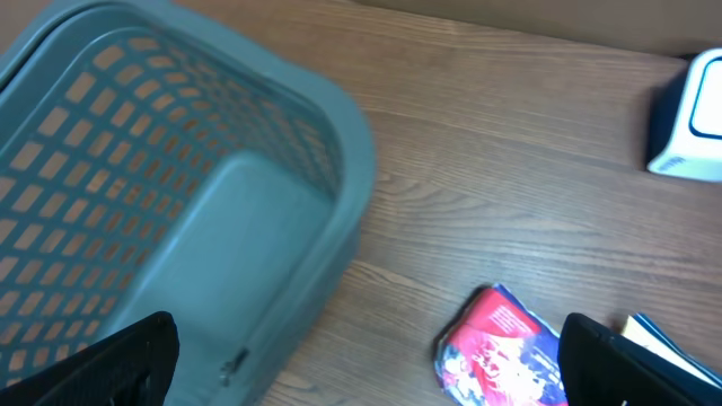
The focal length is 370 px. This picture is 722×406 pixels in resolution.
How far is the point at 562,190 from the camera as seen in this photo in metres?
0.462

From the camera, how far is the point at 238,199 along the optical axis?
19.72 inches

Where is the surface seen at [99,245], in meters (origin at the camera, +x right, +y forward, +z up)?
(-0.298, 0.413, -0.047)

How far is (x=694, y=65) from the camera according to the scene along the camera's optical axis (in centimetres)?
38.8

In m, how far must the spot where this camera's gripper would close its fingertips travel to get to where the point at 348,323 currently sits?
0.389

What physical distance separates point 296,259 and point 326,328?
0.315 feet

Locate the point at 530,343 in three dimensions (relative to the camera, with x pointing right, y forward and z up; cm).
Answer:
(17.3, 37.4, -14.3)

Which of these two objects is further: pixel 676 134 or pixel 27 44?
pixel 676 134

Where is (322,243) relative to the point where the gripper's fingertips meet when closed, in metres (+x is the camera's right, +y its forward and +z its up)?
(-0.021, 0.108, 0.012)

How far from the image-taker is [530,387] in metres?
0.364

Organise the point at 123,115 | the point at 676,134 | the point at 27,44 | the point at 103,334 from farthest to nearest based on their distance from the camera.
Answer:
1. the point at 103,334
2. the point at 676,134
3. the point at 123,115
4. the point at 27,44

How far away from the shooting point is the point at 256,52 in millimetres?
242

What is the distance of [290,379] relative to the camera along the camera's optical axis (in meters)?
0.462

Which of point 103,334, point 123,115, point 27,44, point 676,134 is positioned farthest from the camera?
point 103,334

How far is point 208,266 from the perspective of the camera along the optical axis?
1.600 feet

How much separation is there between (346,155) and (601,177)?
395 mm

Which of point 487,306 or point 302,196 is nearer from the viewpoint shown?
point 487,306

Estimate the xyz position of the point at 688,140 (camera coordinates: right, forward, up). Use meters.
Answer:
(0.353, 0.393, 0.069)

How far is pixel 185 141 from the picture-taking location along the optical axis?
17.25 inches

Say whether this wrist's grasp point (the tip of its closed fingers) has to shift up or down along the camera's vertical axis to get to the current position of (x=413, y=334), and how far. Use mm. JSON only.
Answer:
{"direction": "down", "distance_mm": 127}

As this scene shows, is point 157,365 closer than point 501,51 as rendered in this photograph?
Yes

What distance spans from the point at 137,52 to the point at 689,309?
2.072 feet

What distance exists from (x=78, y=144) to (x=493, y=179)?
1.506 feet

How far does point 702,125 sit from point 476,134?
235mm

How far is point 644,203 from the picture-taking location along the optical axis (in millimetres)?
443

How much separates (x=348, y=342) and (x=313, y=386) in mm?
69

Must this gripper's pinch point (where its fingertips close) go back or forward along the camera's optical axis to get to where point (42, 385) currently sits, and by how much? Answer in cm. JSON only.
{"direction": "back", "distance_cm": 3.7}
